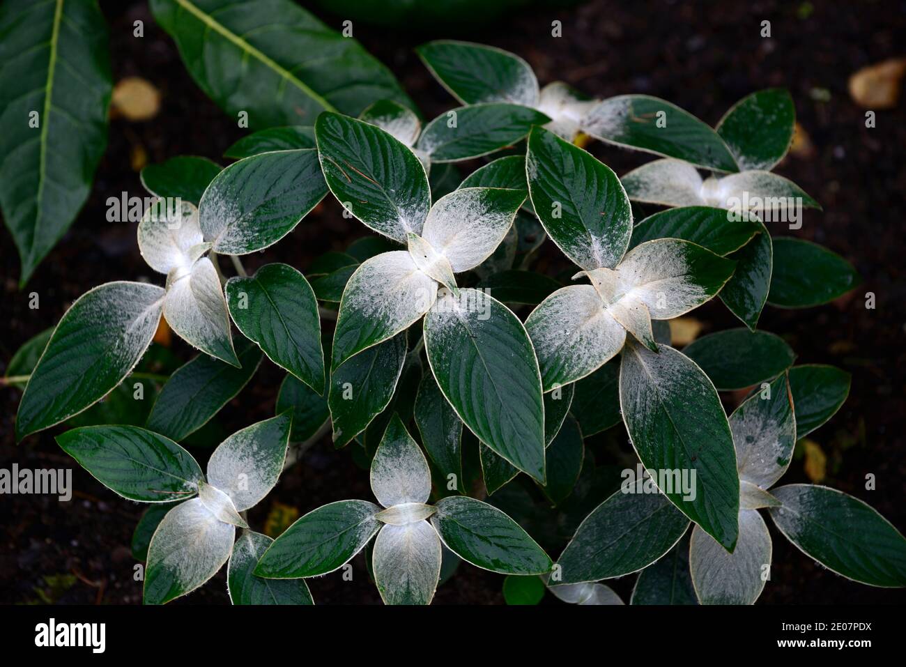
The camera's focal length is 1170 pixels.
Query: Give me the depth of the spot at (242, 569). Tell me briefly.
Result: Roughly 64.1 cm from the viewpoint.
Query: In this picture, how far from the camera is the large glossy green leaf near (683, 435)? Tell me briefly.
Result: It's about 60.3 cm away.
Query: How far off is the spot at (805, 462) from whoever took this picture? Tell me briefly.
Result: 85.0 cm.
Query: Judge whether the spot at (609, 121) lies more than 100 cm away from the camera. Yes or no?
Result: No
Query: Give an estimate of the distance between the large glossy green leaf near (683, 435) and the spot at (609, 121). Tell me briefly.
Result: It comes to 21.7 cm.
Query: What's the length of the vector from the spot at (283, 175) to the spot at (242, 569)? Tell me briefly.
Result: Roughly 21.7 cm in a straight line.
